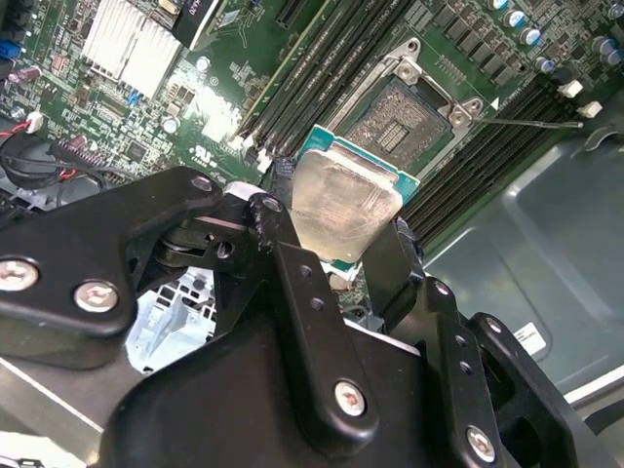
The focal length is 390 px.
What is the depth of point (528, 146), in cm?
25.5
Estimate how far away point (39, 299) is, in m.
0.055
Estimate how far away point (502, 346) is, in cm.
10.4
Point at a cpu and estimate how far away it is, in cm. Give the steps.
Location: (342, 205)
Edge pixels: (293, 175), (382, 227)
Size in pixels = √((382 - 293)² + (227 - 175)²) = 103 px
Physical size ≈ 4.0 cm
Distance from the camera = focal length · physical size / size in pixels = 390 · 4.0 / 103 = 15.1 cm
